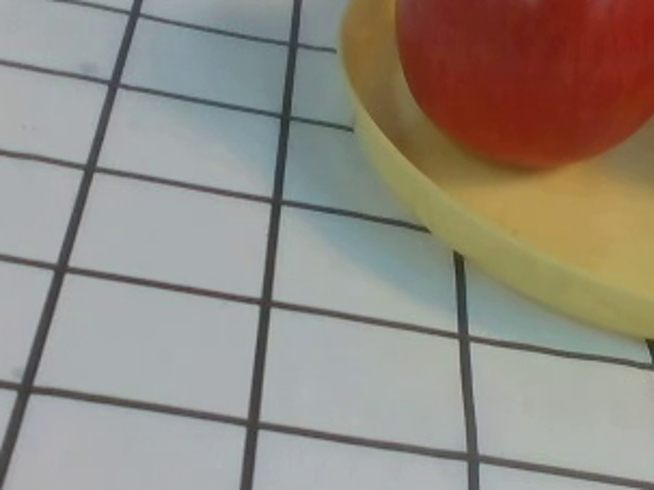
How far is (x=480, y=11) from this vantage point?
32.2cm

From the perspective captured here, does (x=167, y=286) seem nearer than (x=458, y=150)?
Yes

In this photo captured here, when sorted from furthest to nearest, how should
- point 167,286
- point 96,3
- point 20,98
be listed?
point 96,3 > point 20,98 > point 167,286

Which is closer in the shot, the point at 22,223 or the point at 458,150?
the point at 22,223

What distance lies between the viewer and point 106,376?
0.917 ft

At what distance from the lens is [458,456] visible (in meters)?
0.279

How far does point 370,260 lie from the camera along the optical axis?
1.072 ft

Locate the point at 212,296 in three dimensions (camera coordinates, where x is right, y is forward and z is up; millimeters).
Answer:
(-27, 305, -12)

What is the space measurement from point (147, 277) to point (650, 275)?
0.131 m

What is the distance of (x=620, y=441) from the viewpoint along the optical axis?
0.292 m

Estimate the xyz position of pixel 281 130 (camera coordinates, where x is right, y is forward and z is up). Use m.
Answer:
(-0.013, 0.364, 0.032)

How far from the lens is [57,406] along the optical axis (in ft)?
0.886

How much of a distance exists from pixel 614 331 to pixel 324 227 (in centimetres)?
7.7

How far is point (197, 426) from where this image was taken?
0.894ft

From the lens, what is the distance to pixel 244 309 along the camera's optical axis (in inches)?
11.97

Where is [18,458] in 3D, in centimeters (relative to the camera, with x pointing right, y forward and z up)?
(-6.2, 25.8, -4.3)

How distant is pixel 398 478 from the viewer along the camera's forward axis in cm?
27.1

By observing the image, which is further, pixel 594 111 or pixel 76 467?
pixel 594 111

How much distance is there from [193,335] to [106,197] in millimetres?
52

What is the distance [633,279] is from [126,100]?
14.5cm

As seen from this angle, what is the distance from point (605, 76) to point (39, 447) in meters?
0.163

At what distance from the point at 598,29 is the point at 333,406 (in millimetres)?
112

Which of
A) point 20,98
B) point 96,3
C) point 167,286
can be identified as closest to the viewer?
point 167,286
